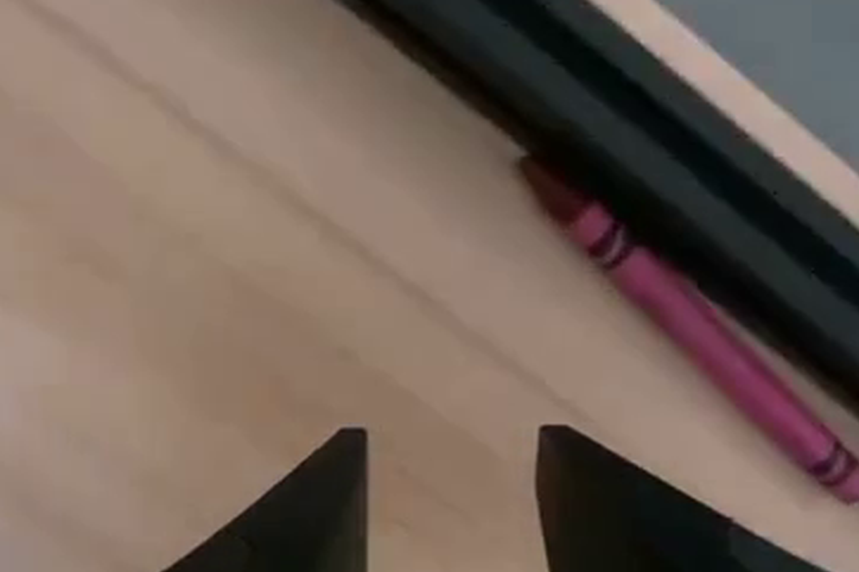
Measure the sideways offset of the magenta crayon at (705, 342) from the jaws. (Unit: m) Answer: 0.050 metres to the right, approximately.
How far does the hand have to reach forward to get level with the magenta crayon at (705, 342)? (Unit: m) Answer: 0.042 metres forward.
